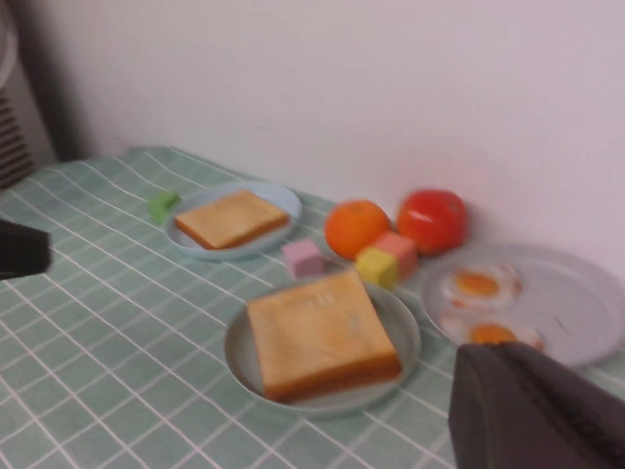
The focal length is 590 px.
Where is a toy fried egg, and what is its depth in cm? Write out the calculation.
Location: (483, 285)
Edge pixels: (443, 287), (521, 287)
Span in pixels = 521 - 443 = 78 px
Real span ~ 7.6 cm
Distance = focal length * real span / span in pixels = 590 * 7.6 / 78 = 57.5 cm
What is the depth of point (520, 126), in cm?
59.4
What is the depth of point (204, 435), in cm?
51.2
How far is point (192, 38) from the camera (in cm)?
86.8
